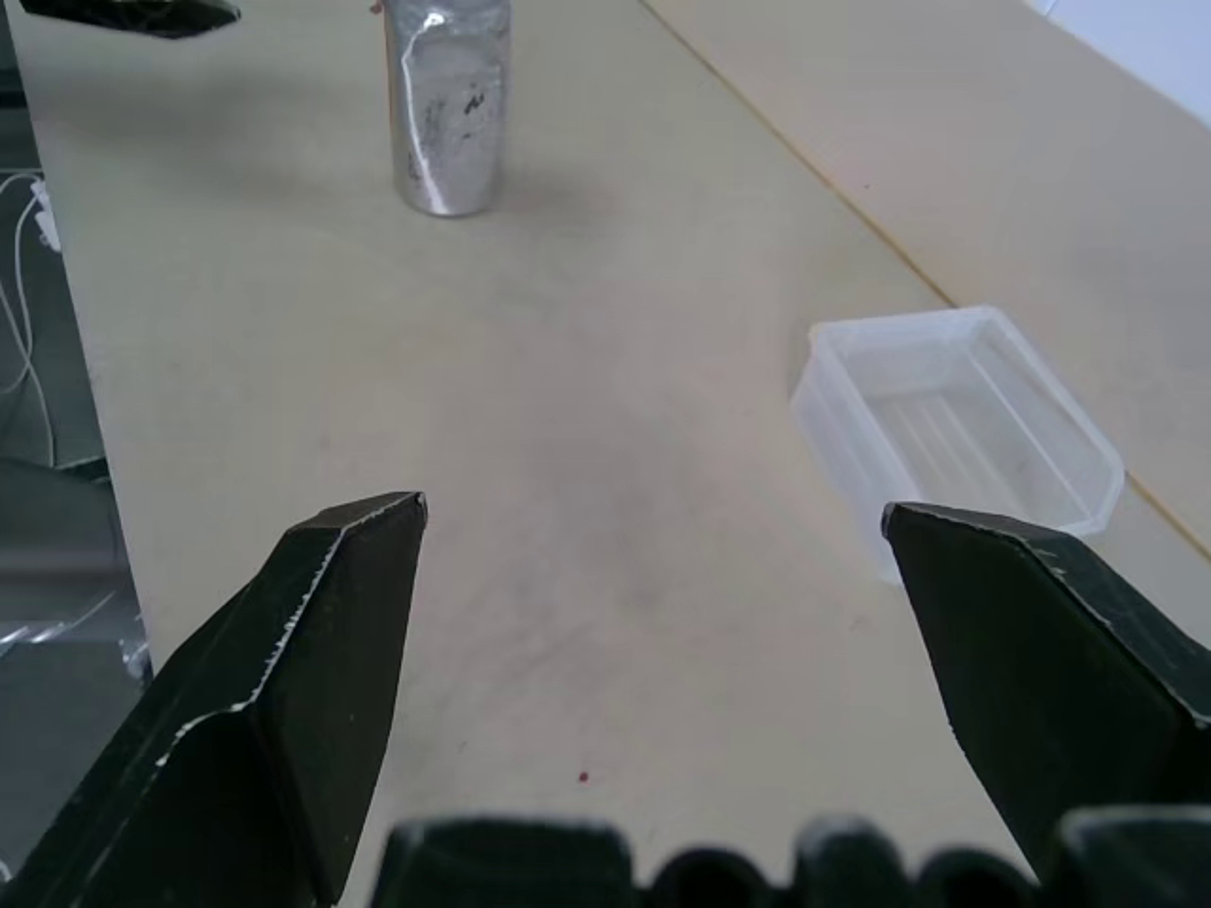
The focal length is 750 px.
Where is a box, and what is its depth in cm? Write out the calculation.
Location: (956, 426)
Edge pixels: (822, 463), (1076, 400)
Size in pixels = √((1076 − 822)² + (463 − 400)²) = 262 px
True size ≈ 10.8 cm
Depth = focal length × true size ÷ size in pixels = 750 × 10.8 ÷ 262 = 30.9 cm
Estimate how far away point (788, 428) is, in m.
0.330
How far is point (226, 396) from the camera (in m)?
0.288
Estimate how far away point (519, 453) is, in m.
0.296
